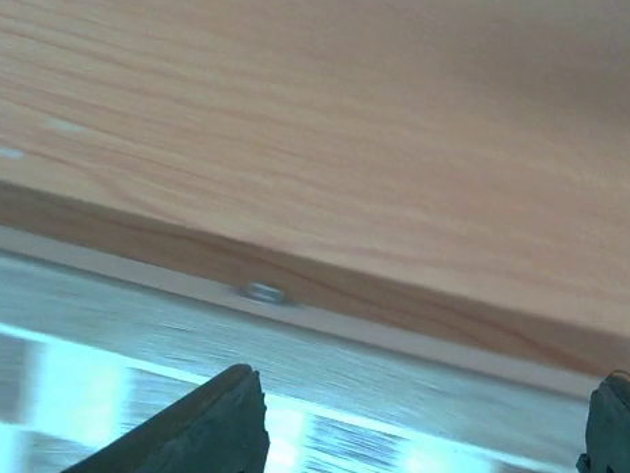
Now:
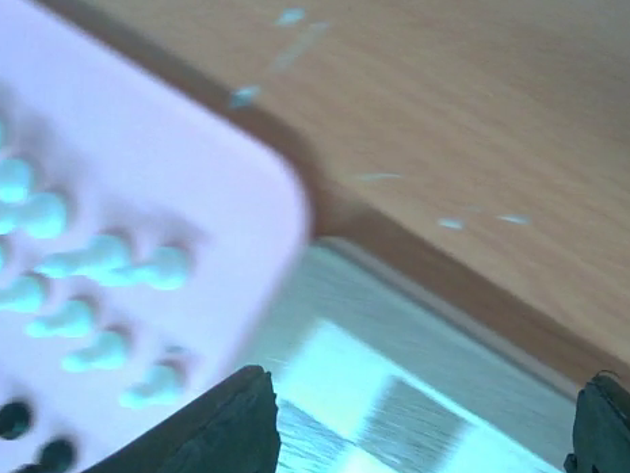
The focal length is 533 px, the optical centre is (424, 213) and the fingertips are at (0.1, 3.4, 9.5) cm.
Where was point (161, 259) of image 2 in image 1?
out of view
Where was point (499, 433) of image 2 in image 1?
[71, 342]
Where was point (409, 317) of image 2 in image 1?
out of view
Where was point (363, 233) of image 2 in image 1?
out of view
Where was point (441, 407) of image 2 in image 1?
out of view
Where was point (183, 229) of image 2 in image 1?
out of view
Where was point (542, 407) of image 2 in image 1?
[105, 303]
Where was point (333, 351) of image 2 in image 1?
out of view
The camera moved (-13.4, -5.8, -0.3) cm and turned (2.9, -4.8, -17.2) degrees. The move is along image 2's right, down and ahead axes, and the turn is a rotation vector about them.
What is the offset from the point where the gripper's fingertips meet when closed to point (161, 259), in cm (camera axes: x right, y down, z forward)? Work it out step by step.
In image 1: out of view, so can't triangulate
Depth by eye ≈ 21.9 cm
Right of the camera = (x - centre x) × depth / focal length = (161 - 424) × 21.9 / 533 = -10.8 cm
Down from the camera = (y - centre y) × depth / focal length = (259 - 213) × 21.9 / 533 = 1.9 cm
Offset = (right, down, depth) - fingertips = (-10.8, 1.9, 21.9) - (0.1, 3.4, 9.5) = (-10.9, -1.5, 12.4) cm
Between the fingers? no
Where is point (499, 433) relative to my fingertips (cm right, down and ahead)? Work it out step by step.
In image 1: (71, 342)
Lens distortion: small
Without the rotation = (71, 342) rotated by (-2.9, 4.8, 17.2) degrees = (104, 263)
Disparity in x = 104 - 499 = -395 px
Pixels from centre = 104 - 424 = -320 px
Depth = (focal length × move right - pixels from centre × move ahead) / disparity = (533 × (-13.4) - (-320) × (-0.3)) / (-395) = (-7142.2 - 96) / (-395) = -7238.2 / (-395) = 18.3 cm
Right of the camera = (x - centre x) × depth / focal length = (499 - 424) × 18.3 / 533 = 2.6 cm
Down from the camera = (y - centre y) × depth / focal length = (433 - 213) × 18.3 / 533 = 7.6 cm
Offset = (right, down, depth) - fingertips = (2.6, 7.6, 18.3) - (0.1, 3.4, 9.5) = (2.5, 4.2, 8.8) cm
Between the fingers? no
